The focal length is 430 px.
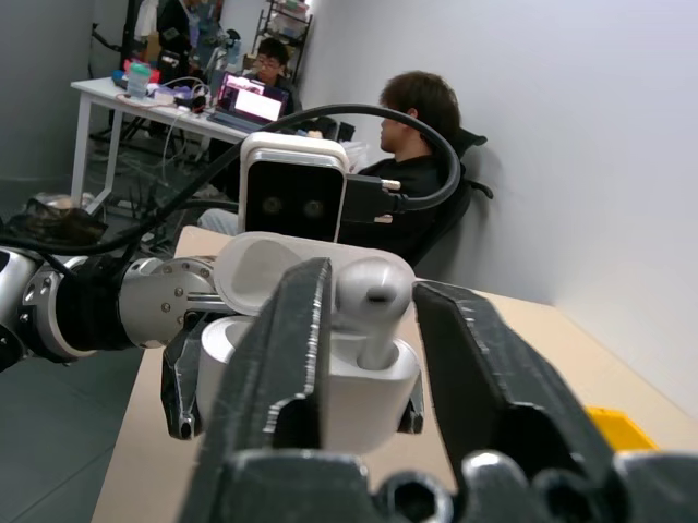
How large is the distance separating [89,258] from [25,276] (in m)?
0.05

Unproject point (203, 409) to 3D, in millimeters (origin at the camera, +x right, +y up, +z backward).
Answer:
(-36, -38, -111)

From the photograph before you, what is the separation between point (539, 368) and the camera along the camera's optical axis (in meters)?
0.07

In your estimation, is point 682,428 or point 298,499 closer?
point 298,499

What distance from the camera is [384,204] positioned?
0.21 meters

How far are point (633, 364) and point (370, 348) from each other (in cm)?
83.1

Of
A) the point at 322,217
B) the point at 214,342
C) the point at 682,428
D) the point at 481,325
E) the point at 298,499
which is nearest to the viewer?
the point at 298,499

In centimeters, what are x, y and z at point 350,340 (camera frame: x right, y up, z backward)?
(0.2, -2.0, -10.8)

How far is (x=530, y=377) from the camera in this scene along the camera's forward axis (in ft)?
0.21

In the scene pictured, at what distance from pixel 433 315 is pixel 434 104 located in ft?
4.30

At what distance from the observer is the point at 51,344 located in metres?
0.27

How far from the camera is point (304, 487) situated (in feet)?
0.16

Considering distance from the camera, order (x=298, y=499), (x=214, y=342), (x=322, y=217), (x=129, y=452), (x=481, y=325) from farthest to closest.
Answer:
(x=129, y=452), (x=322, y=217), (x=214, y=342), (x=481, y=325), (x=298, y=499)

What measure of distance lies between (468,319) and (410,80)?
4.451ft

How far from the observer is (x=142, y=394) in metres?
0.36

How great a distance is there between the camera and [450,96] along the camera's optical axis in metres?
1.30

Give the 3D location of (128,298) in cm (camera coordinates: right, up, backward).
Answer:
(-13.2, -2.2, -26.3)

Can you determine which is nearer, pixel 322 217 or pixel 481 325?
pixel 481 325

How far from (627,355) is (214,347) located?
0.86 meters

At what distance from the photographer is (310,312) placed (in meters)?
0.07

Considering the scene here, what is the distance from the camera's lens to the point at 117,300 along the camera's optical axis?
0.869ft

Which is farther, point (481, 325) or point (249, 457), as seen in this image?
point (481, 325)
